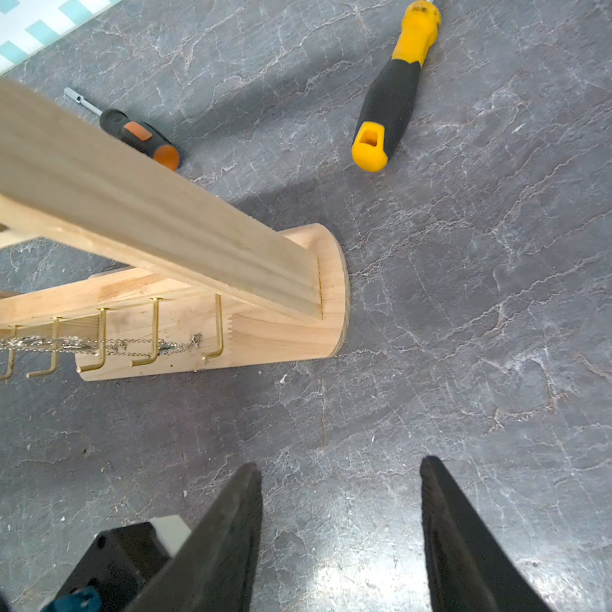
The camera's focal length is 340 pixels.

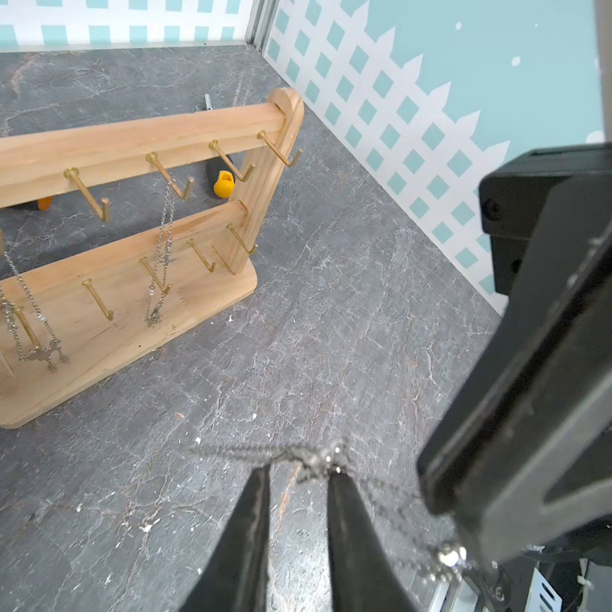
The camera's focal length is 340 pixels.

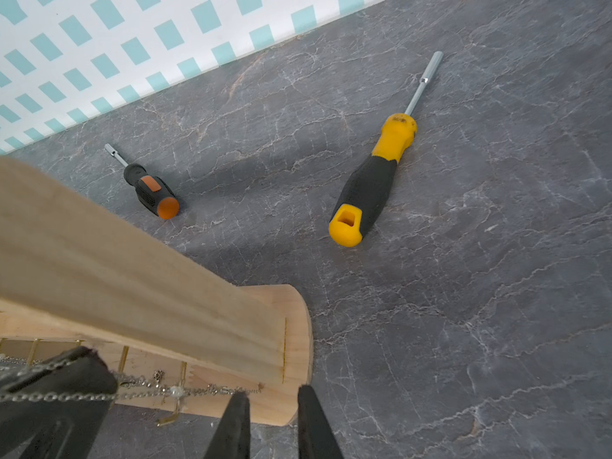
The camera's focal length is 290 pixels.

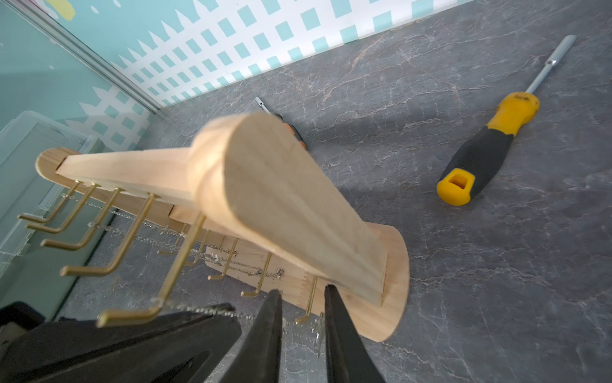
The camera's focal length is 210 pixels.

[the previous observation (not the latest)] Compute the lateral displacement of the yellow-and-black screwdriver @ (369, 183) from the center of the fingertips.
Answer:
Right 7.2 cm.
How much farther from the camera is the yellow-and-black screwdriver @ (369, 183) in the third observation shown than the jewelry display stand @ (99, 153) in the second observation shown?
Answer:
5.4 cm.
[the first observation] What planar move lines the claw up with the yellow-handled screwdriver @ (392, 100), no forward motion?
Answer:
Right 3.4 cm, up 9.5 cm.
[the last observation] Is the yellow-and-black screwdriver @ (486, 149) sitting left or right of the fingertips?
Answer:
Right.
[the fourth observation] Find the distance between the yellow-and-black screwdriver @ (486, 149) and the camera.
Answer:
17.6 cm.
